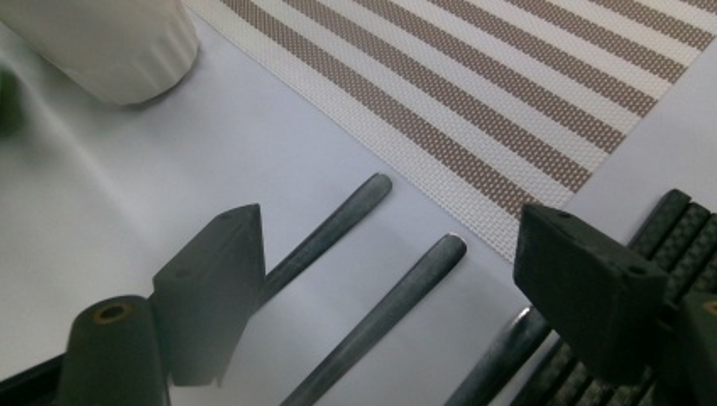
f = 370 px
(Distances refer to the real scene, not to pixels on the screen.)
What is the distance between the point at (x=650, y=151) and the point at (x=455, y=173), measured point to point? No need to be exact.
around 7 centimeters

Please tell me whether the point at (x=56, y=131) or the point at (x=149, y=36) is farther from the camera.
the point at (x=56, y=131)

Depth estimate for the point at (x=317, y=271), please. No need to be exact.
around 14 centimeters

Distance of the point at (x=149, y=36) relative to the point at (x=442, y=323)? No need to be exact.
around 16 centimeters

